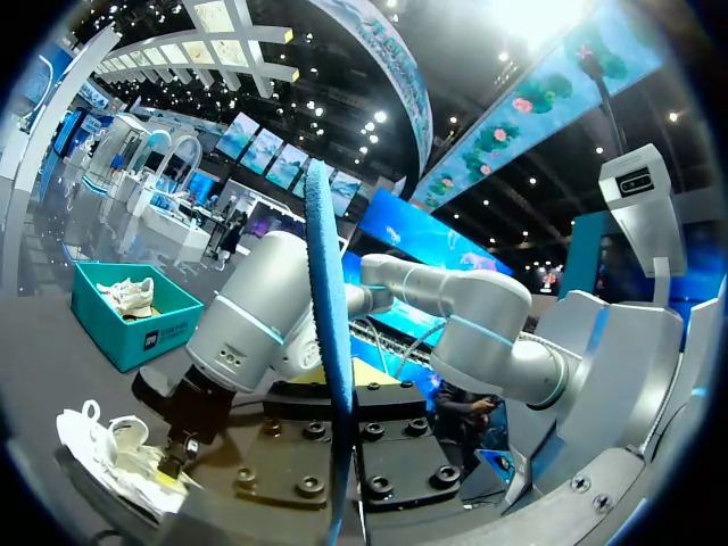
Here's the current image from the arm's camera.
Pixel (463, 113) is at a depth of 322 centimeters.
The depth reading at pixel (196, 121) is 463 centimeters.
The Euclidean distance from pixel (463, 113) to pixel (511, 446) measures 454 centimeters.
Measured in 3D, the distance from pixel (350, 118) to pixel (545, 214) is 485 centimeters.
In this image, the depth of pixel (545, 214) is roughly 411 centimeters.
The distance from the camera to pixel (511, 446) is 33 centimeters.
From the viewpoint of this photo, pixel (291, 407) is 7 centimeters away.
